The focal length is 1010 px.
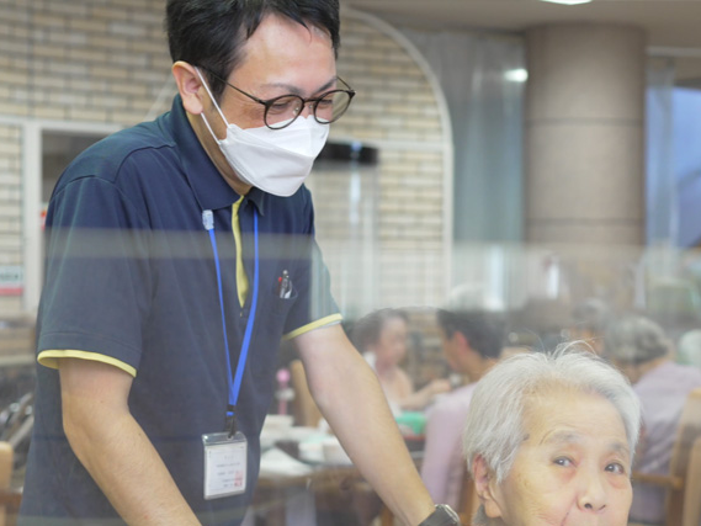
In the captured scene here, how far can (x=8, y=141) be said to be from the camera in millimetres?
3984

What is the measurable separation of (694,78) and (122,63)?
2.91m

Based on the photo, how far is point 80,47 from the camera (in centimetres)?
506

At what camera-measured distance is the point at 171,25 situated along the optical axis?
4.54ft

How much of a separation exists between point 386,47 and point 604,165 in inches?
60.8

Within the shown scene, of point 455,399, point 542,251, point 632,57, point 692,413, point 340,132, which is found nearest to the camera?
point 455,399

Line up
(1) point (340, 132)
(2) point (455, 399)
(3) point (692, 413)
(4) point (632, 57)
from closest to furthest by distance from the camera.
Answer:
(2) point (455, 399) → (3) point (692, 413) → (4) point (632, 57) → (1) point (340, 132)

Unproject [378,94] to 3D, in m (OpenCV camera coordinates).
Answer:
(0.18, -1.05, 6.30)

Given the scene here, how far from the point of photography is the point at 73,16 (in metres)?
4.94

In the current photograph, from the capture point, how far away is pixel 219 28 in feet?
4.24

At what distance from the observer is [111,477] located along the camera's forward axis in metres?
1.22

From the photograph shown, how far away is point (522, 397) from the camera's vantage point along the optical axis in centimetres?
137

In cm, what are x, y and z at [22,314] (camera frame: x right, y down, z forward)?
(-64, 10, 199)

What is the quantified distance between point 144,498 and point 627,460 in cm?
62

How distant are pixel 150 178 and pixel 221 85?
0.15 m

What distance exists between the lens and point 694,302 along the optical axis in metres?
3.63

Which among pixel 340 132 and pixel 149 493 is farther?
pixel 340 132

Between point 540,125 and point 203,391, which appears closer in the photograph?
point 203,391

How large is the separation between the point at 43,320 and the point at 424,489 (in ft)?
2.07

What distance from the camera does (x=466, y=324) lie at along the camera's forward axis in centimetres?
277

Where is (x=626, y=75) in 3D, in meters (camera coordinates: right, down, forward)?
(1.05, -0.71, 3.87)

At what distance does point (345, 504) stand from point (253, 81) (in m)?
0.81

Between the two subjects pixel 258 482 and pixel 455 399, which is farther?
pixel 455 399
